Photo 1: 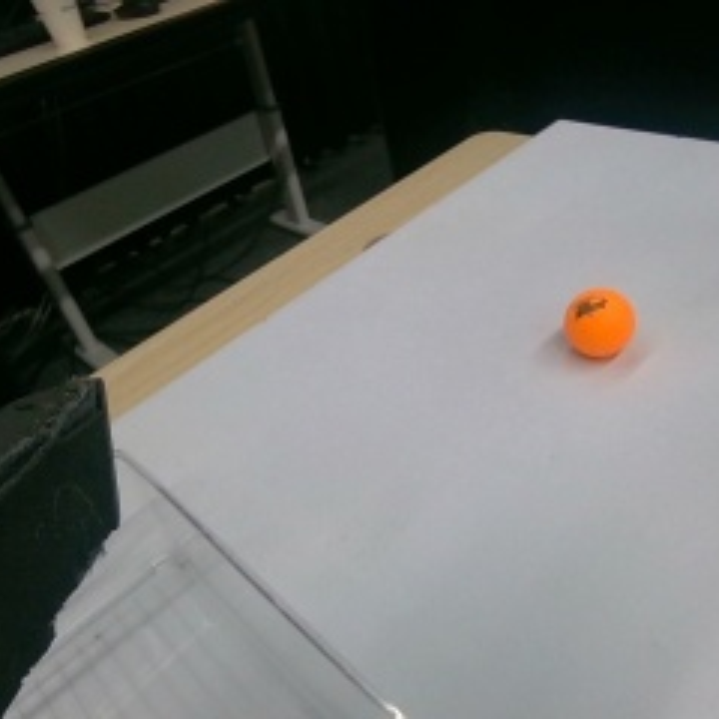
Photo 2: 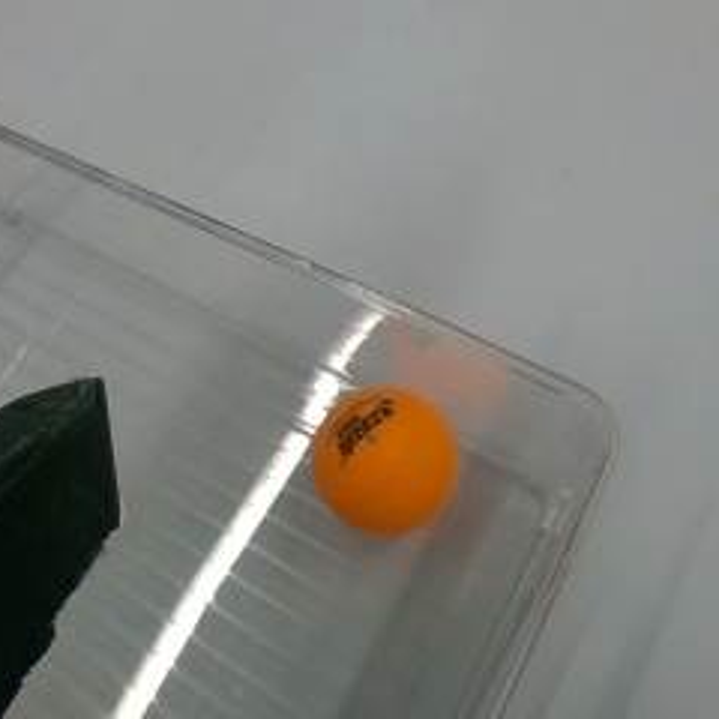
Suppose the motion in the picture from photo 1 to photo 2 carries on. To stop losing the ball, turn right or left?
left
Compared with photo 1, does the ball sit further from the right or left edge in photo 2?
right
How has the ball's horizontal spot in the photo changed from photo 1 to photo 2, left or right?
left
